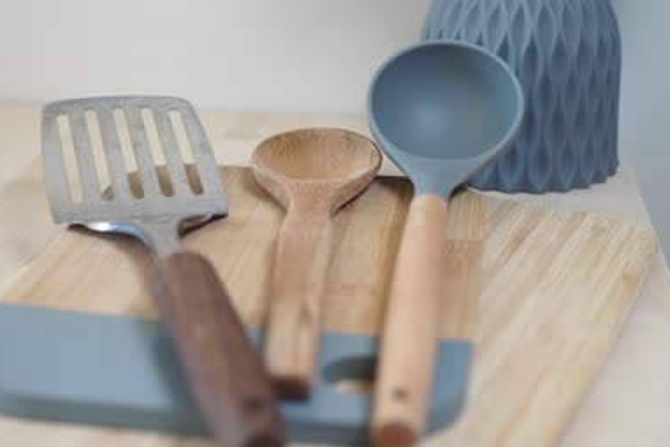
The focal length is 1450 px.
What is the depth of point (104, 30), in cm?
86.9
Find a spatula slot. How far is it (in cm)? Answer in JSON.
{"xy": [99, 153], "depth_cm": 80.1}
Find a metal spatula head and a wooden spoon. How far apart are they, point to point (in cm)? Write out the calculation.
Metal spatula head: at (109, 152), depth ≈ 70.1 cm
Wooden spoon: at (305, 238), depth ≈ 64.1 cm
Gap across the image ≈ 10.3 cm
Depth gap = 70.1 - 64.1 = 6.0 cm
Straight-line distance = sqrt(gap across the image^2 + depth gap^2) = sqrt(10.3^2 + 6.0^2) = 11.9 cm
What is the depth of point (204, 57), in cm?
87.2
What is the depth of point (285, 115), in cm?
87.6
